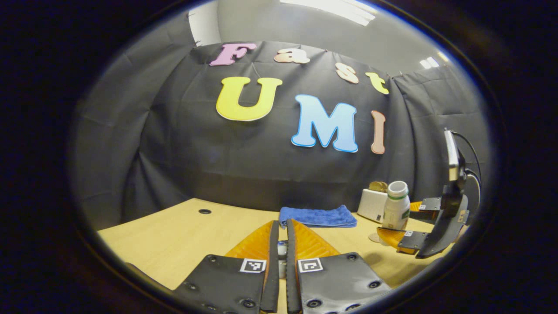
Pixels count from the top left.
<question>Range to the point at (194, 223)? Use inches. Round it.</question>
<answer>Roughly 15 inches from the viewpoint.</answer>
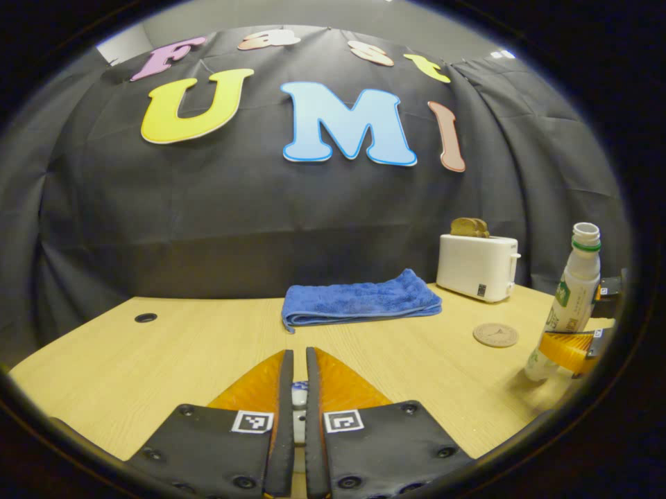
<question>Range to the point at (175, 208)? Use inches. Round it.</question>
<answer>Roughly 17 inches from the viewpoint.</answer>
